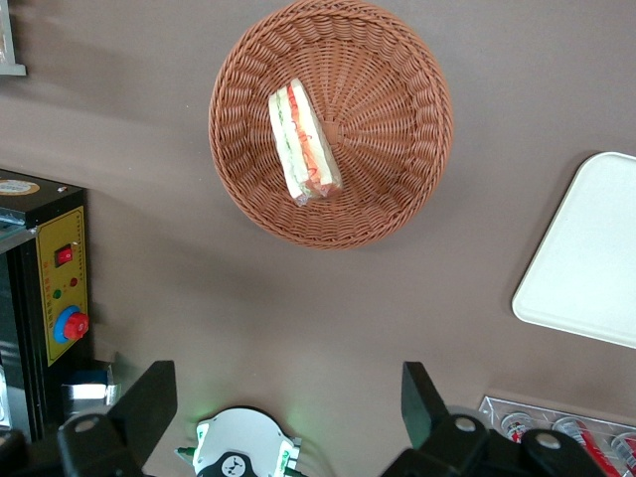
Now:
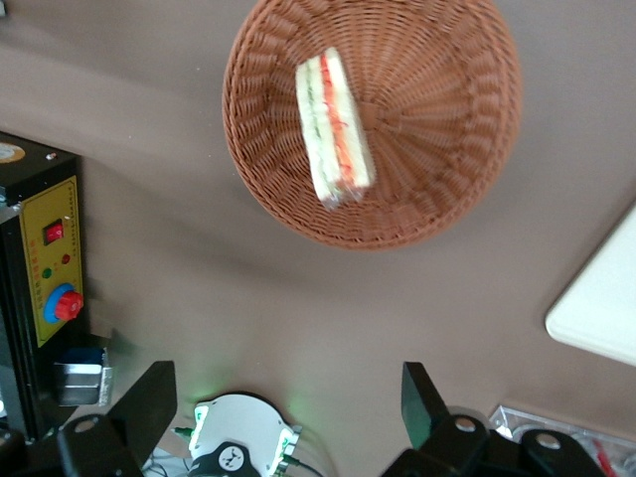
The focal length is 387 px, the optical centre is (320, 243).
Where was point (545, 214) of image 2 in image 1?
[494, 206]
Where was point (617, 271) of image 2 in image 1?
[565, 253]
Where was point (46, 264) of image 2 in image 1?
[56, 286]
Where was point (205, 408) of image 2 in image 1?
[206, 426]
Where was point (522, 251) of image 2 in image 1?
[480, 242]
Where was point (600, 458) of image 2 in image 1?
[585, 438]
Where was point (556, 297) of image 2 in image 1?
[518, 282]
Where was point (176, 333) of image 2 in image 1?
[176, 351]
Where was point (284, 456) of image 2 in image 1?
[286, 469]
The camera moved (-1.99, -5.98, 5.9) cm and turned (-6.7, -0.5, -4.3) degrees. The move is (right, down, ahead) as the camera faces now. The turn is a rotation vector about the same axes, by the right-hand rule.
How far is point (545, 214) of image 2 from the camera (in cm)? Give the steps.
Same point in image 1: (494, 206)
Lens distortion: small
Corrected for the turn = (494, 206) rotated by (6.7, 0.5, 4.3) degrees = (505, 173)
Parallax in y = 173 - 214 = -41 px
Pixels from centre = 173 - 243 = -70 px
Depth = (focal length · move down - pixels from centre · move ahead) / parallax = (387 · (-5.98) - (-70) · 5.9) / (-41) = (-2314.26 - (-413)) / (-41) = -1901.26 / (-41) = 46.4 cm
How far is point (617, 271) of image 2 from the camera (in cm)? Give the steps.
Same point in image 1: (565, 253)
Lens distortion: small
Corrected for the turn = (565, 253) rotated by (6.7, 0.5, 4.3) degrees = (570, 226)
Parallax in x = 570 - 617 = -47 px
Pixels from centre = 570 - 320 = 250 px
Depth = (focal length · move right - pixels from centre · move ahead) / parallax = (387 · (-1.99) - 250 · 5.9) / (-47) = (-770.13 - 1475) / (-47) = -2245.13 / (-47) = 47.8 cm
